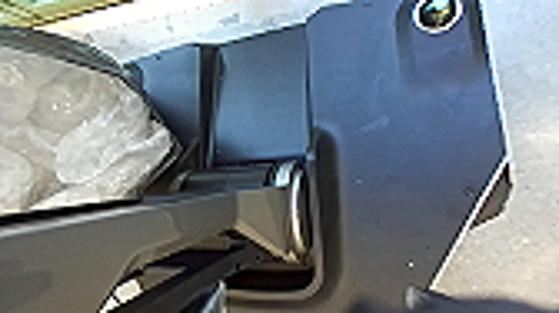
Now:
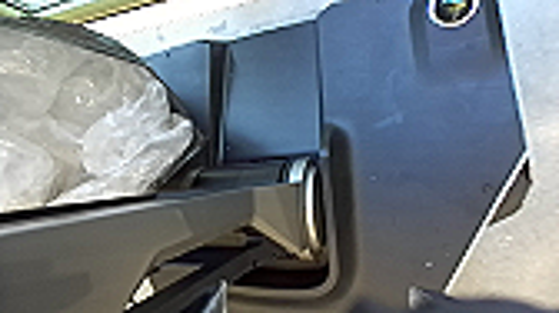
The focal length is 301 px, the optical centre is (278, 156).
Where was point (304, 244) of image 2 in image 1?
[288, 247]
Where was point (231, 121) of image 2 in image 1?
[221, 124]
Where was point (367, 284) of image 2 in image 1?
[352, 286]
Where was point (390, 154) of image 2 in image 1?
[376, 158]
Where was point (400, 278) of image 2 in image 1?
[385, 279]
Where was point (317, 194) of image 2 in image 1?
[304, 197]
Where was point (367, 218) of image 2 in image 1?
[353, 220]
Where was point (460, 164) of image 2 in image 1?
[443, 168]
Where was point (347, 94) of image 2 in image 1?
[334, 99]
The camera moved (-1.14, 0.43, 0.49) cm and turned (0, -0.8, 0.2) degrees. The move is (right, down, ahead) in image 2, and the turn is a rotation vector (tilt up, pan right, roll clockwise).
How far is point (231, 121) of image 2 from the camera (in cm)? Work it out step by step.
Same point in image 1: (221, 124)
Lens distortion: small
Without the rotation = (221, 124) rotated by (0, 0.8, -0.2) degrees = (225, 124)
Shift in x = 225 - 231 = -6 px, too small to triangulate
Estimated depth ≈ 51.9 cm
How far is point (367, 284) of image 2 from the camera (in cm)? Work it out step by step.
Same point in image 1: (352, 286)
Lens distortion: small
Without the rotation = (352, 286) rotated by (0, 0.8, -0.2) degrees = (357, 286)
Shift in x = 357 - 367 = -10 px
Pixels from centre = 357 - 278 = 79 px
Depth = (focal length · move right - pixels from centre · move ahead) / shift = (301 · (-1.14) - 79 · 0.49) / (-10) = (-343.14 - 38.71) / (-10) = -381.85 / (-10) = 38.2 cm
